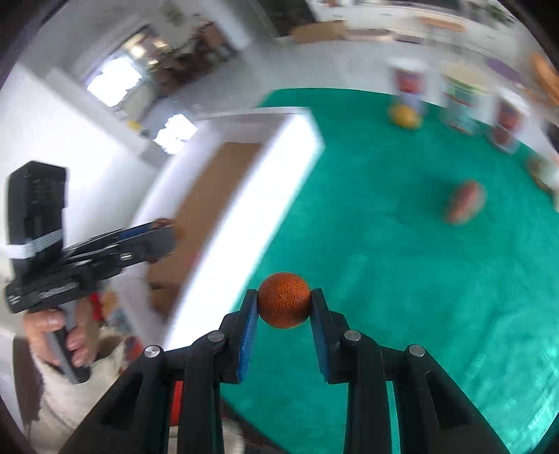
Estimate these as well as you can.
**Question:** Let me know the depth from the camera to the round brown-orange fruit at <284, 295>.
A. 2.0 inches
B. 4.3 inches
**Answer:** B

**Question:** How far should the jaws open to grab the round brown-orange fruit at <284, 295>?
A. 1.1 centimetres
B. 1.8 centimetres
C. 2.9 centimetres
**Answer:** C

